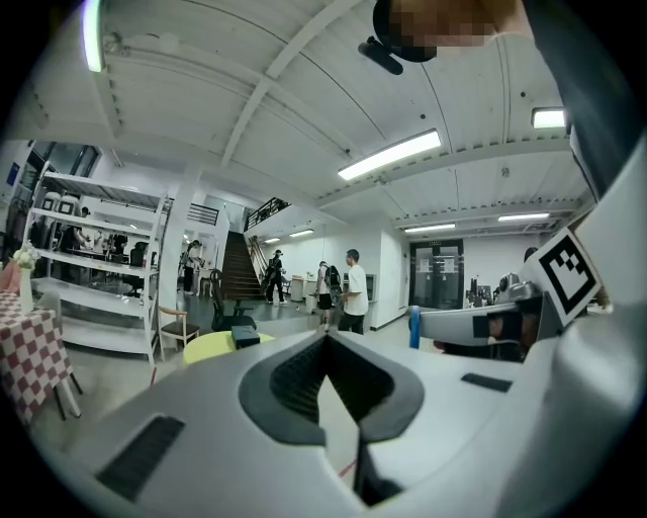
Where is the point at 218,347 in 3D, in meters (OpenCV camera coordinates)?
(-0.613, 0.529, 0.711)

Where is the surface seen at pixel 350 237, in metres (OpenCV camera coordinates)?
(0.705, -0.532, 3.946)

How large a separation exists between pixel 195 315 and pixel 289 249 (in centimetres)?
412.2

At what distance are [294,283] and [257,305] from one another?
1496 mm

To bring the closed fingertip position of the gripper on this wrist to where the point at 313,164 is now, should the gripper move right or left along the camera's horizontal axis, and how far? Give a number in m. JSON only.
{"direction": "left", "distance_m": 0.152}

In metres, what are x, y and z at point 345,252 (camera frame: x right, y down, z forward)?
(0.574, -0.132, 3.987)

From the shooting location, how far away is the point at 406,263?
15.516 feet

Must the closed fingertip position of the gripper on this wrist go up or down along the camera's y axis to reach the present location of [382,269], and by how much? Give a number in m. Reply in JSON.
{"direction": "down", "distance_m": 0.226}

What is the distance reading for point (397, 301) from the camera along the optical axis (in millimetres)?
4049

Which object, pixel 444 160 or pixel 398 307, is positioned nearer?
pixel 444 160

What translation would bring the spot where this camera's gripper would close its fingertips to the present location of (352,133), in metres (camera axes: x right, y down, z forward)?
(0.320, -1.472, 1.325)

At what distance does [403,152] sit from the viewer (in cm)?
120.3

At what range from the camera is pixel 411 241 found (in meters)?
5.111

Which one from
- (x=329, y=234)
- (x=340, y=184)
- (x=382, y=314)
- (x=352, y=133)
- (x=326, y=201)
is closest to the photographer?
(x=352, y=133)

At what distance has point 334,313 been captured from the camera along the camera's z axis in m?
3.524

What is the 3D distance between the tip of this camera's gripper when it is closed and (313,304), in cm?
342.1

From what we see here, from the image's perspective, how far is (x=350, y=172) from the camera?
5.398 feet

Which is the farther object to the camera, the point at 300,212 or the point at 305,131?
the point at 300,212

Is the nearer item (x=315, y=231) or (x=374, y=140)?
(x=374, y=140)

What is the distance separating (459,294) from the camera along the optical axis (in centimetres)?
380.2

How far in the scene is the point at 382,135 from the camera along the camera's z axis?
1397mm

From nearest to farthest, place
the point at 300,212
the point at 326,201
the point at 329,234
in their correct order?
the point at 326,201 < the point at 300,212 < the point at 329,234

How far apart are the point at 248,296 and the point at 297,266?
6.539 feet

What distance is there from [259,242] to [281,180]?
330.7 cm

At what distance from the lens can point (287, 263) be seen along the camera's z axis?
5.805m

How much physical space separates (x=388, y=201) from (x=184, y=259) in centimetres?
515.4

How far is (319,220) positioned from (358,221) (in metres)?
1.202
